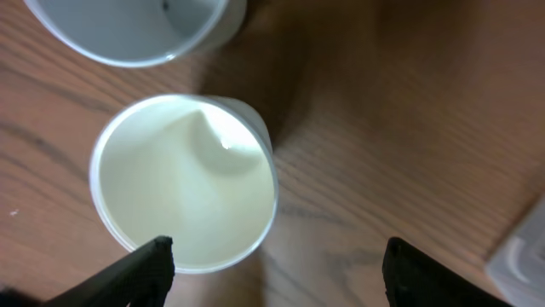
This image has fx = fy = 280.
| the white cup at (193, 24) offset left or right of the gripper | 4.8 centimeters to the left |
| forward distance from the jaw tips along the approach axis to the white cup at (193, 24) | 11.4 centimeters |
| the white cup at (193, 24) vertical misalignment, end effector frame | 7.1 centimeters up |
